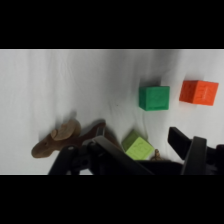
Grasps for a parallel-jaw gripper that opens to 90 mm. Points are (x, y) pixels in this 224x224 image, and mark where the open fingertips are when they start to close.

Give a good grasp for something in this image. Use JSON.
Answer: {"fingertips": [[151, 113], [153, 80]]}

